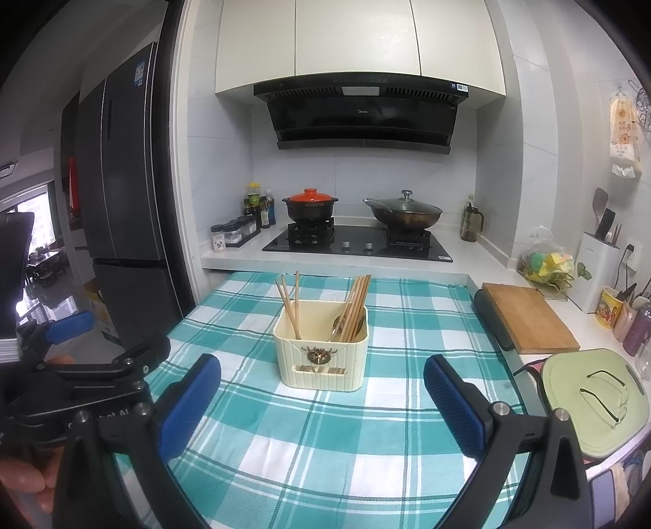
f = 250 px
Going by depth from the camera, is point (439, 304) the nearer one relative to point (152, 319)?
yep

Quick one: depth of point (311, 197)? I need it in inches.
approx. 40.7 inches

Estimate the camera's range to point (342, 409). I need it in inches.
approx. 15.9 inches

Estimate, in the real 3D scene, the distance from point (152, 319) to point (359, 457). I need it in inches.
approx. 49.4 inches

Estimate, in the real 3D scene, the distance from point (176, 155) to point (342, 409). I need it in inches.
approx. 36.7 inches

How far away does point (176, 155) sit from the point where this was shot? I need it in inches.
approx. 27.9 inches

